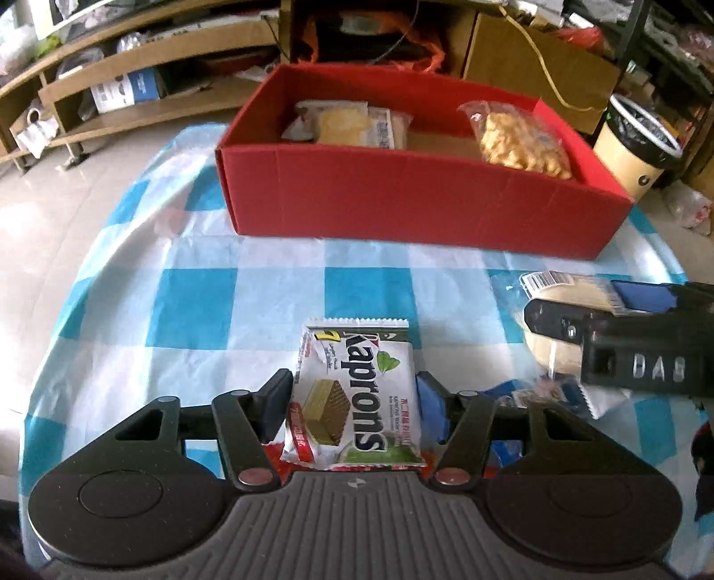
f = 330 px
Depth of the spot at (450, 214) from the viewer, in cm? 19.7 cm
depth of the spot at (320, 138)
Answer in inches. 9.1 in
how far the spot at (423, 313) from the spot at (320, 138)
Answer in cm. 15.2 cm
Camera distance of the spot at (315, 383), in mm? 137 mm
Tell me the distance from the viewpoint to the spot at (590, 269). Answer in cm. 22.6 cm
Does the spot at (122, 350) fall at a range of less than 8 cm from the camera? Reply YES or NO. NO
